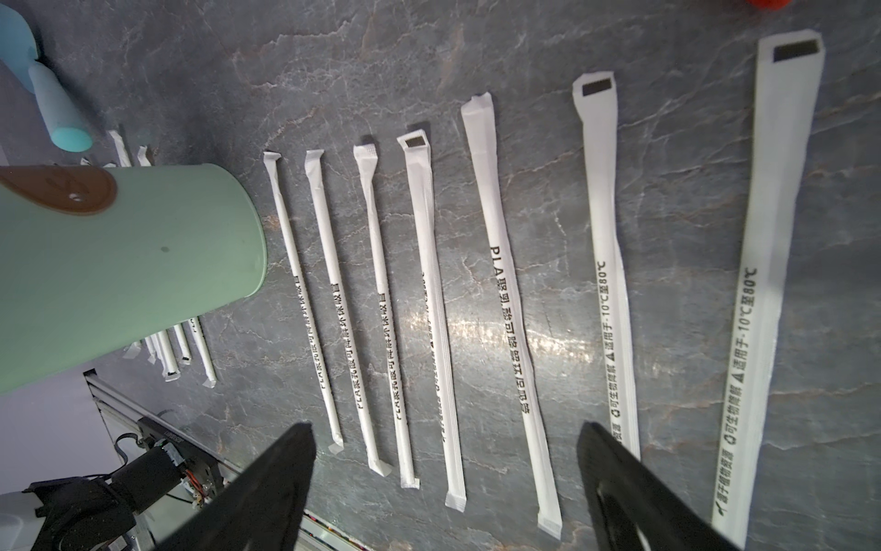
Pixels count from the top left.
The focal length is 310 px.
Q: what sideways move puts the gripper in line with the mint-green cup, in inches?
A: Left: 7.1 in.
Q: What depth would a depth sensor at the camera report for the mint-green cup, in inches?
A: 6.5 in.
Q: wrist cam: the mint-green cup above or below the jaws' center line, how far
Use inches.
A: Up: 0.4 in.
